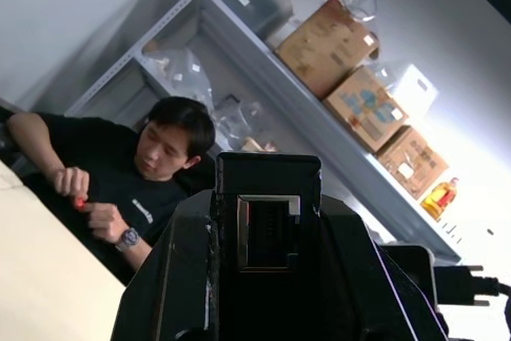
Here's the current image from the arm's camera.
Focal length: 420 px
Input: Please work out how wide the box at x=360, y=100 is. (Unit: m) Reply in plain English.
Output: roughly 0.19 m
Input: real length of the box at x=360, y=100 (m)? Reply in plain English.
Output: Maybe 0.27 m.
